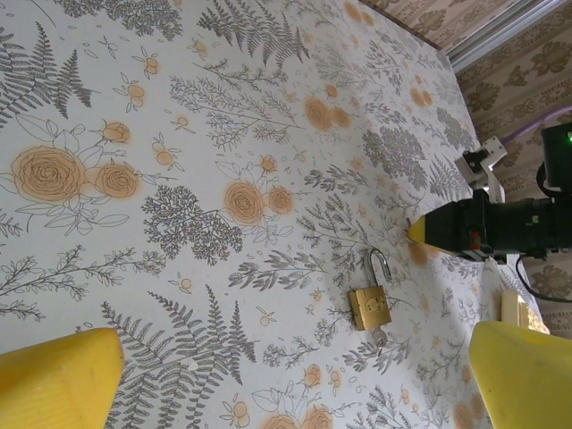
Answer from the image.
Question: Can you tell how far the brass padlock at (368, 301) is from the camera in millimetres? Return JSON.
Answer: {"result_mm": 345}

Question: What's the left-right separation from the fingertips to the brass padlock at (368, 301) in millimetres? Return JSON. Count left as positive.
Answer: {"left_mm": -76}

